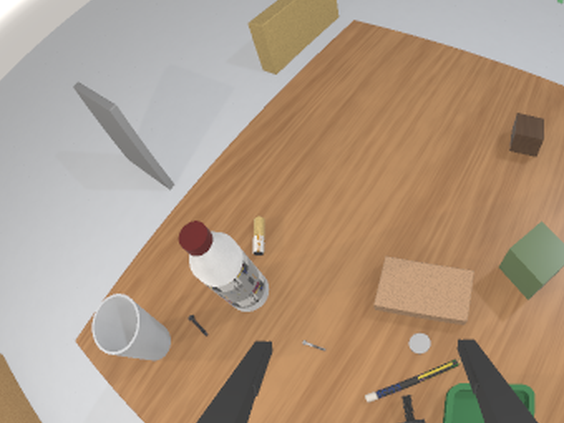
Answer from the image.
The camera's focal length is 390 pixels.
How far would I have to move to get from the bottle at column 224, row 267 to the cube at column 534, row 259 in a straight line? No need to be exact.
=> around 0.32 meters
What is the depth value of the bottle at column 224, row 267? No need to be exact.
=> around 0.37 meters
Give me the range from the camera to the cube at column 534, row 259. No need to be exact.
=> around 0.34 meters
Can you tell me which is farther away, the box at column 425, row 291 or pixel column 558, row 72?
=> pixel column 558, row 72
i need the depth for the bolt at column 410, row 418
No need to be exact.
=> around 0.34 meters
